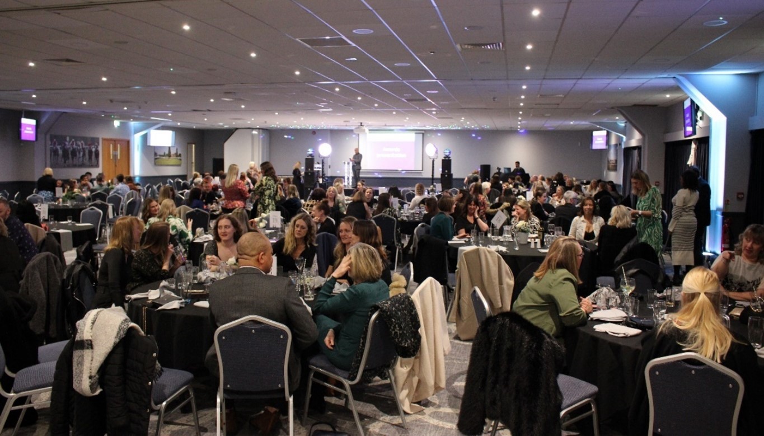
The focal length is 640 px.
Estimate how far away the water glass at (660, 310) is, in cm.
392.4
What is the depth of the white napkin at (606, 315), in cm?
397.9
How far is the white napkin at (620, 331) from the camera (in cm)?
370.7
